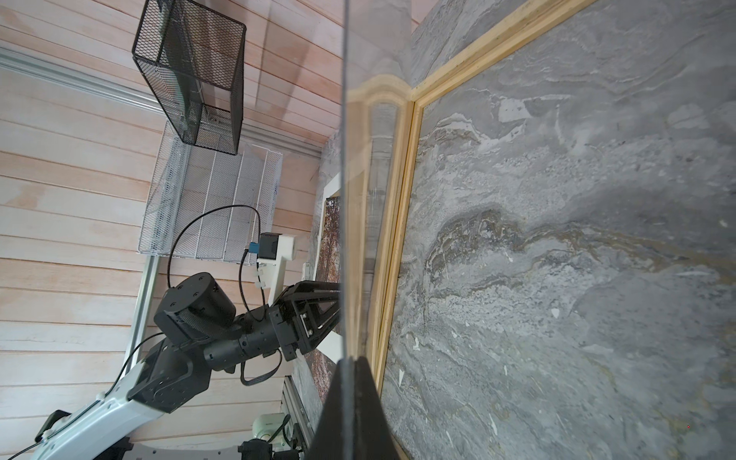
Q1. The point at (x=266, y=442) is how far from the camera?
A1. roughly 21.2 inches

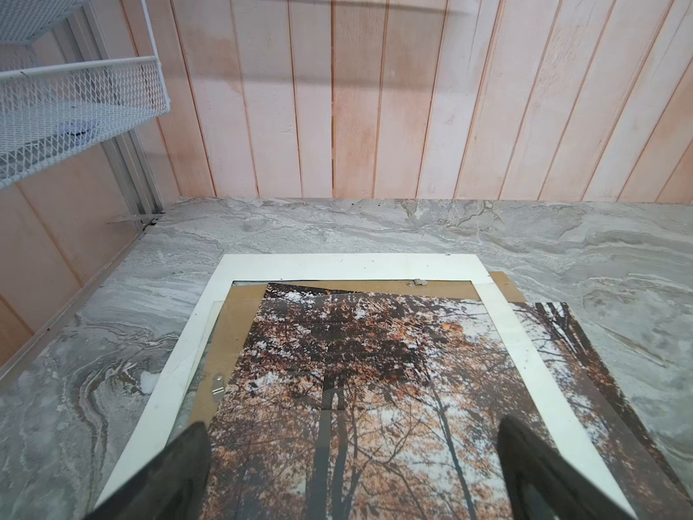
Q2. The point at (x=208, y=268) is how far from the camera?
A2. roughly 13.0 inches

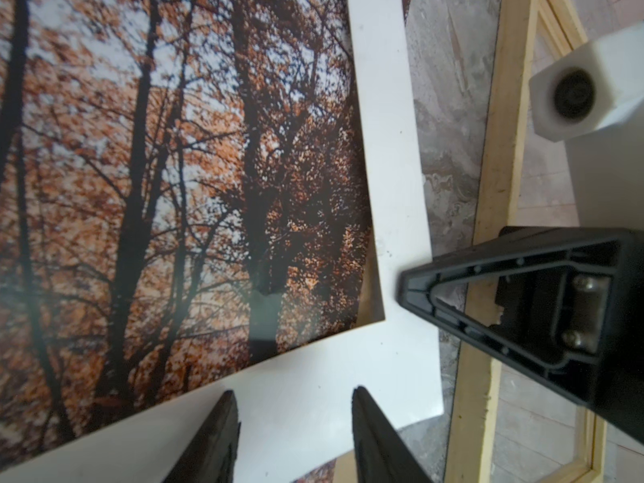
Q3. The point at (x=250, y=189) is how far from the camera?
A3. roughly 3.9 inches

